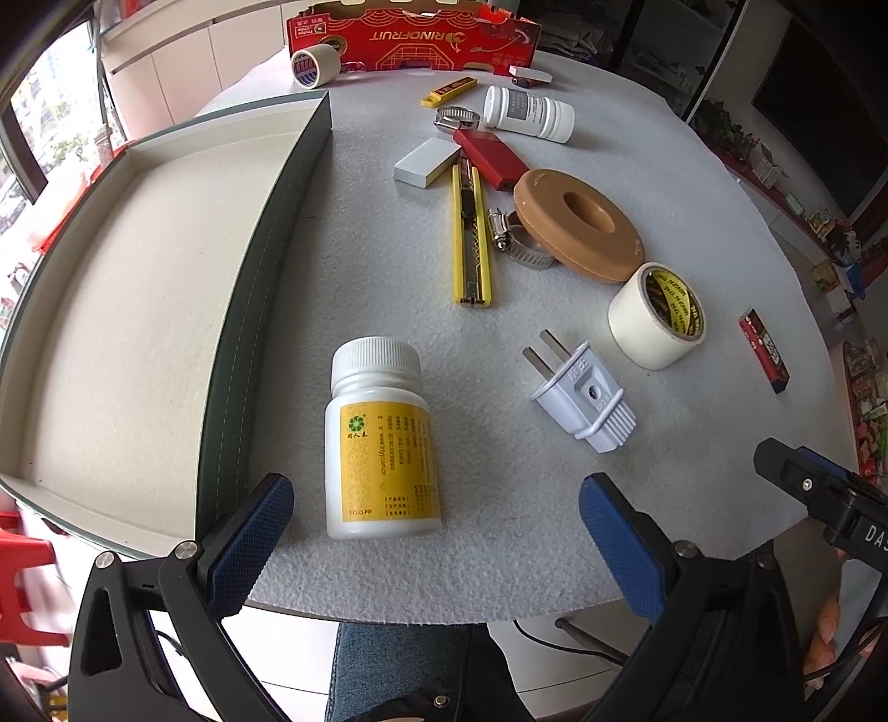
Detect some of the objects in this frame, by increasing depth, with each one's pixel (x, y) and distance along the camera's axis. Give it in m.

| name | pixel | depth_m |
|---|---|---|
| white pill bottle | [381, 477] | 0.087 |
| white electrical plug | [581, 395] | 0.124 |
| white tape roll | [656, 318] | 0.127 |
| brown round disc | [582, 228] | 0.147 |
| yellow utility knife | [472, 276] | 0.152 |
| metal hose clamp | [509, 236] | 0.156 |
| small white box | [420, 166] | 0.176 |
| red box | [495, 161] | 0.181 |
| white pill bottle | [522, 111] | 0.196 |
| metal hose clamp | [449, 119] | 0.201 |

